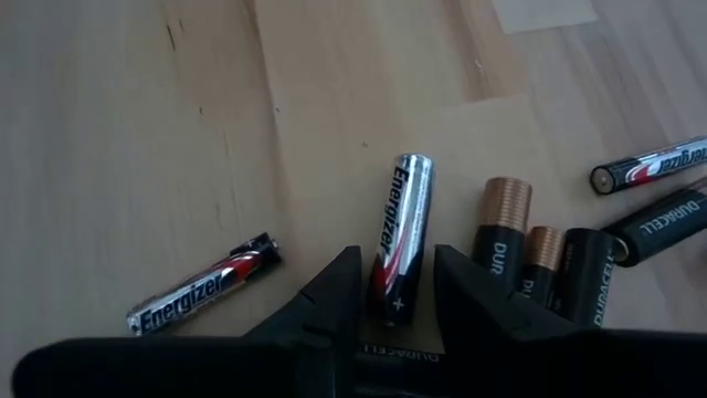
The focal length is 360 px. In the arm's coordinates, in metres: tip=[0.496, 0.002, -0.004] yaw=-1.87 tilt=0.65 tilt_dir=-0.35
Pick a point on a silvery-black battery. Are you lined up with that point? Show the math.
Silvery-black battery: pixel (401, 244)
Where the gripper would land if it went straight down: (391, 262)
Offset right in the image ≈ 0.002 m
Offset up in the image ≈ 0.004 m
Image right, in the arm's axes = (cos(yaw), sin(yaw)) = (cos(-1.87), sin(-1.87)) = (-0.295, -0.956)
Image up, in the arm's axes = (-sin(yaw), cos(yaw)) = (0.956, -0.295)
Move = offset right × image right + offset up × image up = 0.002 × (-0.295, -0.956) + 0.004 × (0.956, -0.295) = (0.003, -0.003) m
Goal = tip + move = (0.496, 0.002) + (0.003, -0.003) = (0.499, -0.001) m
Length of the move = √(0.003² + (-0.003)²) = 0.004 m
Lined up (within 0.02 m)? 0.004 < 0.02, so yes
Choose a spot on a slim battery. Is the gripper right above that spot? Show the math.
Slim battery: pixel (634, 170)
Where the gripper would land if it went straight down: (391, 262)
Offset right in the image ≈ 0.080 m
Offset up in the image ≈ 0.030 m
Image right, in the arm's axes = (cos(yaw), sin(yaw)) = (cos(-1.87), sin(-1.87)) = (-0.295, -0.956)
Image up, in the arm's axes = (-sin(yaw), cos(yaw)) = (0.956, -0.295)
Move = offset right × image right + offset up × image up = 0.080 × (-0.295, -0.956) + 0.030 × (0.956, -0.295) = (0.005, -0.085) m
Goal = tip + move = (0.496, 0.002) + (0.005, -0.085) = (0.501, -0.083) m
Length of the move = √(0.005² + (-0.085)²) = 0.085 m
Lined up (within 0.02 m)? 0.085 ≥ 0.02, so no
